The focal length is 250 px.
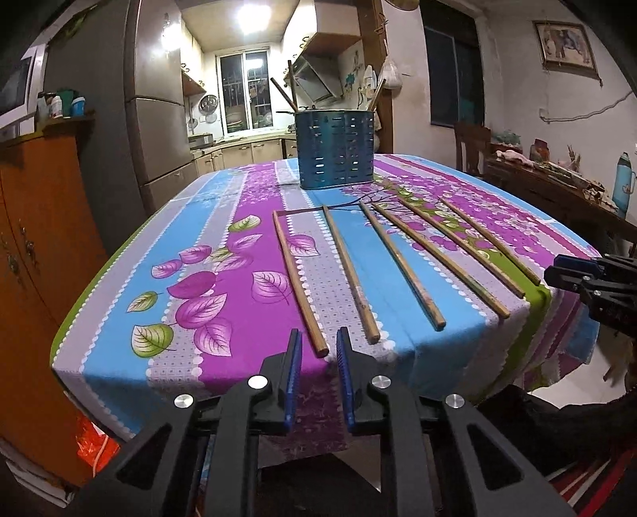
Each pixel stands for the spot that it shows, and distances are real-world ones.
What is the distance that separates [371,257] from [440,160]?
1.977 m

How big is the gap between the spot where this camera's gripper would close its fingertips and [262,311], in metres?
0.057

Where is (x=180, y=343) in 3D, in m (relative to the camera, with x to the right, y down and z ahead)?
(-0.096, 0.050, 0.147)

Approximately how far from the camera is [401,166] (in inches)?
24.25

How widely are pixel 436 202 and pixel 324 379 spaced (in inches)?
13.30

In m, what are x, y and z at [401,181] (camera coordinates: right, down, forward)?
(0.172, -0.182, 0.456)

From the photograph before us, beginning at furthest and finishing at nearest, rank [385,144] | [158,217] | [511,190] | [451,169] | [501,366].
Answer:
[385,144] > [511,190] > [451,169] > [158,217] > [501,366]

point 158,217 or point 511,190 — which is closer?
point 158,217

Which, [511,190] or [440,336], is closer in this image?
[440,336]

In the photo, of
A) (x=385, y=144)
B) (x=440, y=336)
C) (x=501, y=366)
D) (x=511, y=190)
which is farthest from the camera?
(x=385, y=144)

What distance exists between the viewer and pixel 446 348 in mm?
139

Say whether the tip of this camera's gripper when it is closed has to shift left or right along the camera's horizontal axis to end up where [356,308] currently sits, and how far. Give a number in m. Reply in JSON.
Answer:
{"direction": "right", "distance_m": 0.028}

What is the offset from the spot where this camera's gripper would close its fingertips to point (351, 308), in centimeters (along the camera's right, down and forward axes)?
(2.4, -0.9, 4.0)

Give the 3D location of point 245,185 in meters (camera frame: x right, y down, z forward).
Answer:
(-0.161, -0.190, 0.506)

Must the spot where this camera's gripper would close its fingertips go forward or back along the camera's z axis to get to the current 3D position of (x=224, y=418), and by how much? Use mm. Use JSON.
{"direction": "back", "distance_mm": 72}

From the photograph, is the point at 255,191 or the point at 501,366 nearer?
the point at 501,366

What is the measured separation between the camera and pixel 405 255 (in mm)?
223

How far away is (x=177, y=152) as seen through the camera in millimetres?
965

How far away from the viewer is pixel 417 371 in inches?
5.56

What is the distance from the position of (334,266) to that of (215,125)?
369.1cm

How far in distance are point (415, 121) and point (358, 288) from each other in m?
1.841

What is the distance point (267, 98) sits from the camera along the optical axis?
297.9cm

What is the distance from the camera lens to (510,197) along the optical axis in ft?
1.333

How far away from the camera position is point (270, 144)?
287.0 centimetres

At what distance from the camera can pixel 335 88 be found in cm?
196.7

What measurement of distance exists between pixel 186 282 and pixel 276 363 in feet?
0.531

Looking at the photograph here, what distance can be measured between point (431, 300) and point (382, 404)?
110 mm
